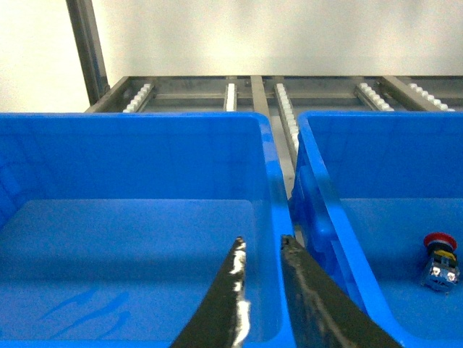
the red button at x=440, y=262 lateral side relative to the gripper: right
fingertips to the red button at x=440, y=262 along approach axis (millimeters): 189
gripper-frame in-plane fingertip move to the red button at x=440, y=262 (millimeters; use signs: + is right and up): [248, -202]
